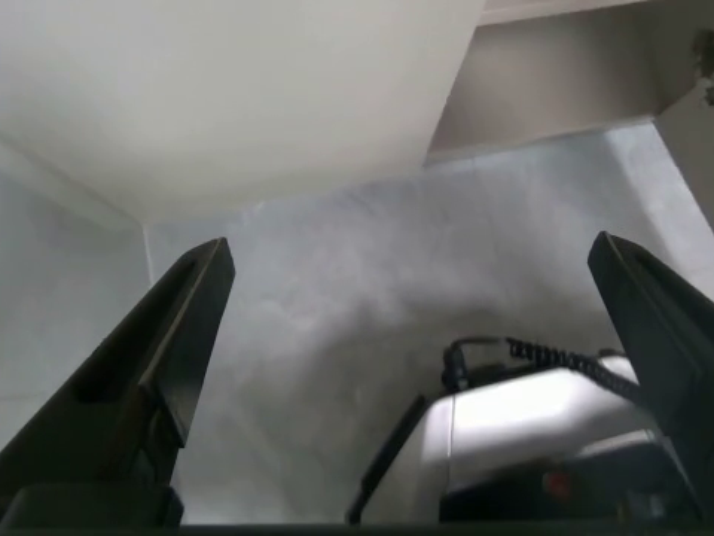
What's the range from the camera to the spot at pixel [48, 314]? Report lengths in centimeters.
49 cm

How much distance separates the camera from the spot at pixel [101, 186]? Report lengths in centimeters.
52 cm

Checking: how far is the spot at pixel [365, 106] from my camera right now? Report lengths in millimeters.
484 mm

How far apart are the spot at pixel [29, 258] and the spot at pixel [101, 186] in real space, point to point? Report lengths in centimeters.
10 cm

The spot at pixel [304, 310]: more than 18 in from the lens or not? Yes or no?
yes

